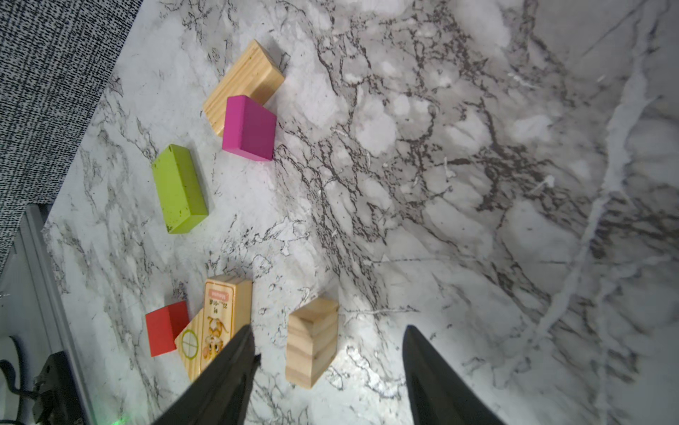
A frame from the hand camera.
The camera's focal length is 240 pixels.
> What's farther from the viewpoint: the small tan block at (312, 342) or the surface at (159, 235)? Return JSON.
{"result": "surface at (159, 235)"}
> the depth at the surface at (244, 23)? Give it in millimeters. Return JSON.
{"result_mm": 182}
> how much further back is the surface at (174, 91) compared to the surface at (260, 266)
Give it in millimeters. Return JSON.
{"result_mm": 53}
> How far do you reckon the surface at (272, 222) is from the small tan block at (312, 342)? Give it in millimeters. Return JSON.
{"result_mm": 76}
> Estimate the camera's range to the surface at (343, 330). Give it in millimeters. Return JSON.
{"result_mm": 134}
